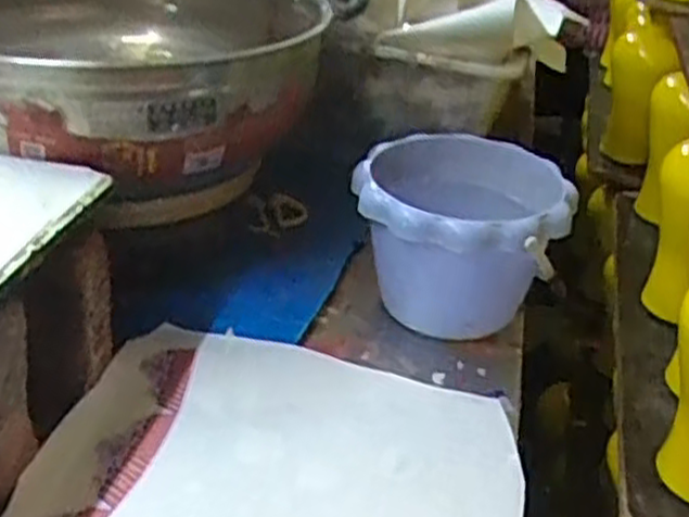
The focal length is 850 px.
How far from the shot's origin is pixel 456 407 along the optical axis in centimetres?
57.8

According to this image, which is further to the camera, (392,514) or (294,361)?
(294,361)

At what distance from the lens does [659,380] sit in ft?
2.517

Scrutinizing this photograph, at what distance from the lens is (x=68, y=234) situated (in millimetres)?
473

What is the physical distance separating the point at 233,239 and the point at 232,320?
0.085 m

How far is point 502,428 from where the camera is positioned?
22.22 inches

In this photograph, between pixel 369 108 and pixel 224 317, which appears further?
pixel 369 108

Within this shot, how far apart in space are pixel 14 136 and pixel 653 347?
0.588m

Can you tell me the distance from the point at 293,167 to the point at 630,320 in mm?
362

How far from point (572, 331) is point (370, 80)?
564 millimetres

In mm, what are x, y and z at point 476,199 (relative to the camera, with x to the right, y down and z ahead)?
(109, -49, 705)

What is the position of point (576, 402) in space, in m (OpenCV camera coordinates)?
(0.337, 0.209, 1.237)

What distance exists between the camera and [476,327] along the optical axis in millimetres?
640

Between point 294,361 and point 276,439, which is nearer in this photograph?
point 276,439

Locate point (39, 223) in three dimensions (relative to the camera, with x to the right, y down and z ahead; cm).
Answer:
(-16.6, -1.9, 46.7)

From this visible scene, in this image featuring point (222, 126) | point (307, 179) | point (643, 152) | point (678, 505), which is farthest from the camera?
point (643, 152)

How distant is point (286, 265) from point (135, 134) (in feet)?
0.675

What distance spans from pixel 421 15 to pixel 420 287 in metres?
0.495

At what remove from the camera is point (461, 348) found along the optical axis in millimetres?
634

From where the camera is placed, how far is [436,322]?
63.5cm

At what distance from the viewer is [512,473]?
530mm

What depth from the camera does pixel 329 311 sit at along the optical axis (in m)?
0.671

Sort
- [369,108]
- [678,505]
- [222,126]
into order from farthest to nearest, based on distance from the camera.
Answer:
[369,108], [678,505], [222,126]
